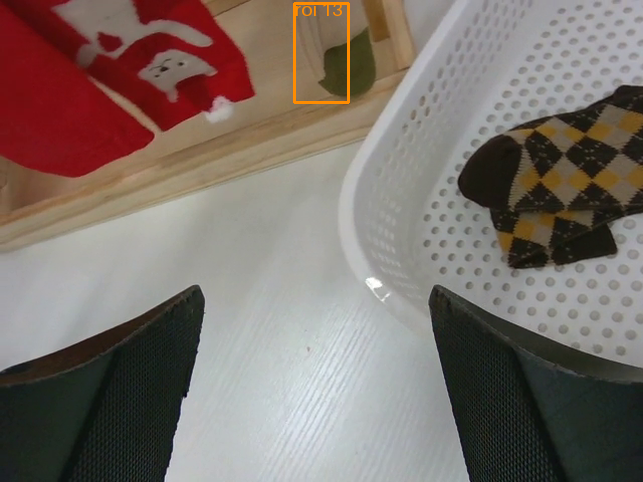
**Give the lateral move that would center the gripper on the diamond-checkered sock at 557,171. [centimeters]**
Right by 16.1 cm

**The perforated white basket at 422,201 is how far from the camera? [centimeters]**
31.0 cm

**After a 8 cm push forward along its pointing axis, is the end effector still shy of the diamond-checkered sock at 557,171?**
Yes

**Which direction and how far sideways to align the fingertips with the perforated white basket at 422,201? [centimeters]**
Right by 8.4 cm

